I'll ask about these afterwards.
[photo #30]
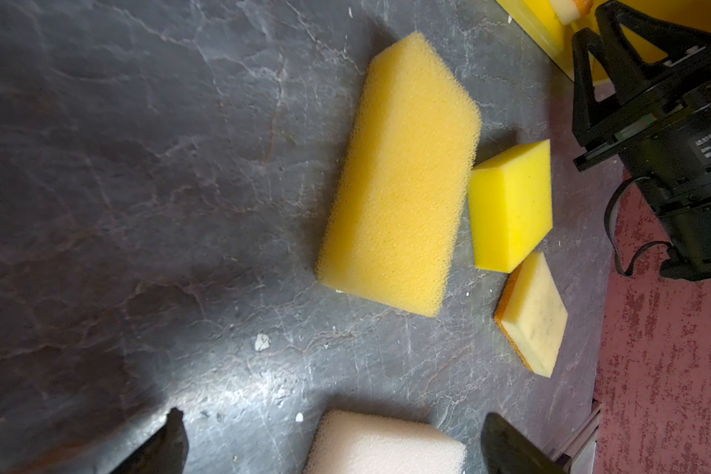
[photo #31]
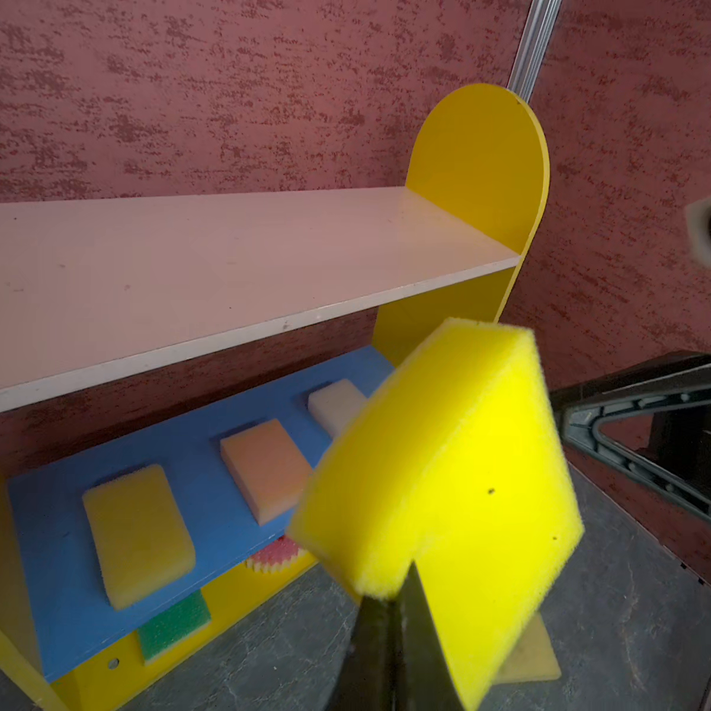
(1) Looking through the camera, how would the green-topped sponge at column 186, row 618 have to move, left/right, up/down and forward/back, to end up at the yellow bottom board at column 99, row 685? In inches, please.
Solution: Left by 2.7 inches, down by 1.5 inches, back by 1.6 inches.
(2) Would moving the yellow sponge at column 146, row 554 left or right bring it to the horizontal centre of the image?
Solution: Right.
